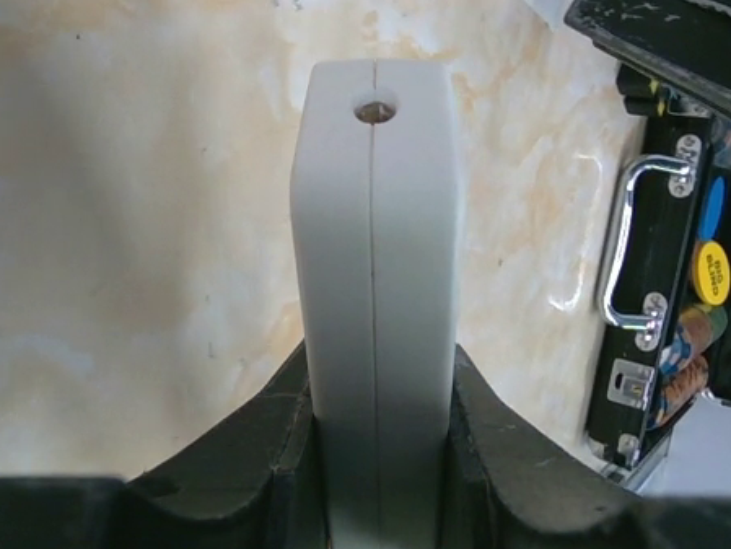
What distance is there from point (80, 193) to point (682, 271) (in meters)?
0.378

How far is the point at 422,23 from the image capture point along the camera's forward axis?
0.214 metres

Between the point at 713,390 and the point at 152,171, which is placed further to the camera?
the point at 713,390

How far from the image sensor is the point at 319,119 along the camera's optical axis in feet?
0.287

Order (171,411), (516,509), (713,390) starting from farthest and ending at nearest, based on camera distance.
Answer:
(713,390) → (171,411) → (516,509)

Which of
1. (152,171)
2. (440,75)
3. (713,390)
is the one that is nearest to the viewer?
(440,75)

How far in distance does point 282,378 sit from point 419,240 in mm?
47

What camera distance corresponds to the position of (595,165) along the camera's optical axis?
0.369 meters

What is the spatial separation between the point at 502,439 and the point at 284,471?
0.029 meters

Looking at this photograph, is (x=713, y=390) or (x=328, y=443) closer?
(x=328, y=443)

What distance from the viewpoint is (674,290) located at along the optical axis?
0.421 metres

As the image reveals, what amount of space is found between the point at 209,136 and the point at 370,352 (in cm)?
8.7

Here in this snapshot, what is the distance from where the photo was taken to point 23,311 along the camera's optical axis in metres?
0.133

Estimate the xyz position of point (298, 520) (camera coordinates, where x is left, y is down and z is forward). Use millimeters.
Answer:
(8, 30, 87)

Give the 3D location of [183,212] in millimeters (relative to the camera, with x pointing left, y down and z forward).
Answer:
(40, -14, 157)

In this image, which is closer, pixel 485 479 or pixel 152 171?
pixel 485 479

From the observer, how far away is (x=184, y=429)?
17.3 centimetres

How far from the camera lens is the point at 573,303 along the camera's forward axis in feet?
1.292

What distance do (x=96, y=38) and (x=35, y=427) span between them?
0.076 meters

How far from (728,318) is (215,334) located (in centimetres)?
52.9

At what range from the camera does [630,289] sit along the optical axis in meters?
0.436

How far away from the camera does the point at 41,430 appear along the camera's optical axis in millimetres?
142

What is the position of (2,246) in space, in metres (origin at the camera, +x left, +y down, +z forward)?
(0.065, -0.005, 0.126)
